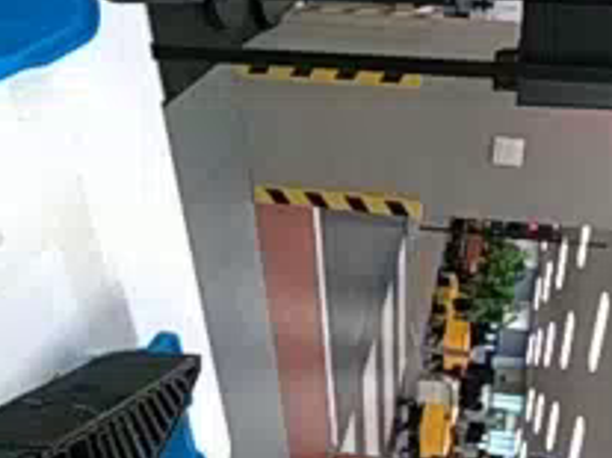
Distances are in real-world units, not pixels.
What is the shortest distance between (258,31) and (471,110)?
107.2 cm

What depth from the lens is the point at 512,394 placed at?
1120.4 cm

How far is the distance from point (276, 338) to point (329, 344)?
1243mm

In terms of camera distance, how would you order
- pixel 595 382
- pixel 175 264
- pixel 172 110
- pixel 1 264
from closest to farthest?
1. pixel 1 264
2. pixel 175 264
3. pixel 172 110
4. pixel 595 382

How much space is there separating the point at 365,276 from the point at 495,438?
6563 millimetres

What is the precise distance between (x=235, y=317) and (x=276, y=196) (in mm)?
601

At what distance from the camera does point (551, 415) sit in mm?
10501

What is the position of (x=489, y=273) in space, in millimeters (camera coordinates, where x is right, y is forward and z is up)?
(3284, 11194, -807)

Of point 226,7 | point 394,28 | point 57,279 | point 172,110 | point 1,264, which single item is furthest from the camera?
point 394,28

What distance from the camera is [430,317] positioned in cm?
1074.0

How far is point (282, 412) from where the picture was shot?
401.9 centimetres

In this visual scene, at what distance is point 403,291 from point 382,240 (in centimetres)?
185.1

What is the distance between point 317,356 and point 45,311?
410.4 cm

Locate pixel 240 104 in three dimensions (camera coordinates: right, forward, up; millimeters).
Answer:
(-269, 2845, 542)

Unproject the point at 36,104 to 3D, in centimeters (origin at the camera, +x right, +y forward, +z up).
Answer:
(-22.4, 58.9, 10.7)

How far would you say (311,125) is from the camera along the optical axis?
279.2cm

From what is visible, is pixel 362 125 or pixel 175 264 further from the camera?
pixel 362 125

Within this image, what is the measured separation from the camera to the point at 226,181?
2.826m

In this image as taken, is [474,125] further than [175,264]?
Yes

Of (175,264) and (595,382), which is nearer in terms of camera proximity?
(175,264)

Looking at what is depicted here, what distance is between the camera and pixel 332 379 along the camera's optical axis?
5.083 metres

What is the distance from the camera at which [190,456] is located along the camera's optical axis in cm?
79.7

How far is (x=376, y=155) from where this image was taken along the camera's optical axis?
277.4 centimetres
